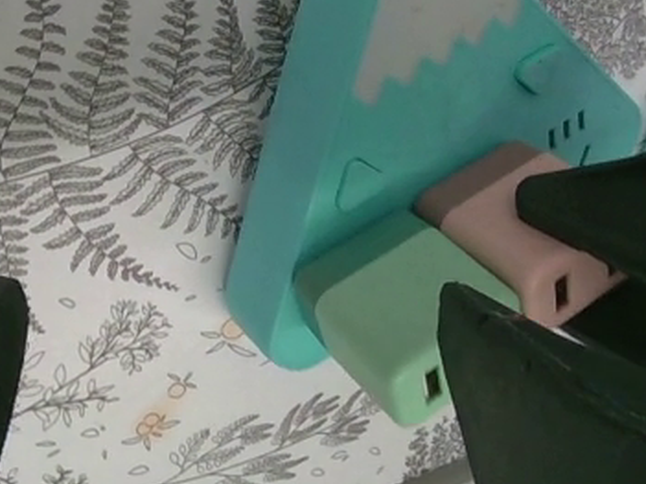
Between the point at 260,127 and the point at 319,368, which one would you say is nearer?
the point at 260,127

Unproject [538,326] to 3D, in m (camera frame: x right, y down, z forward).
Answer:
(0.033, 0.013, 0.118)

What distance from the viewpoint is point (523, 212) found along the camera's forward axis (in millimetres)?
194

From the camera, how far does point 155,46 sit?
202 mm

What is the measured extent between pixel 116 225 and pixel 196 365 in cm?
5.7

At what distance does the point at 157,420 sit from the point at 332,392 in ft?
0.217

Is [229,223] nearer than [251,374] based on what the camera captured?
Yes

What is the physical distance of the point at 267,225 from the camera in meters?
0.206

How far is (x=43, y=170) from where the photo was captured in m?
0.197

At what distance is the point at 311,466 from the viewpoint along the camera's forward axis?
0.907ft

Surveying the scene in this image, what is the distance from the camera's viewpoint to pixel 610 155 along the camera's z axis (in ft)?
0.840

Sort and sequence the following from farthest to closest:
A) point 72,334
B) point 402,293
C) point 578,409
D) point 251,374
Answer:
point 251,374 → point 72,334 → point 402,293 → point 578,409

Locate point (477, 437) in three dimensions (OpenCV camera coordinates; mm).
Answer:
(26, 33, 130)

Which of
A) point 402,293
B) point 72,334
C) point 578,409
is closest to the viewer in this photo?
point 578,409

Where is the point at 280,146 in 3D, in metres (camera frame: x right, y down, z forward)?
(-0.012, -0.027, 0.201)

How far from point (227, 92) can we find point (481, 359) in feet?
0.407

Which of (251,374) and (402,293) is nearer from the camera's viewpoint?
(402,293)

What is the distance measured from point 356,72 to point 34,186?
9.5 cm

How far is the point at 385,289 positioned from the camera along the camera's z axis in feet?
0.615

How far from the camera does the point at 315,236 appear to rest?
0.200 m

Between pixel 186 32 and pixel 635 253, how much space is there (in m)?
0.131

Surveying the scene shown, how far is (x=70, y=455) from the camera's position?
227 mm
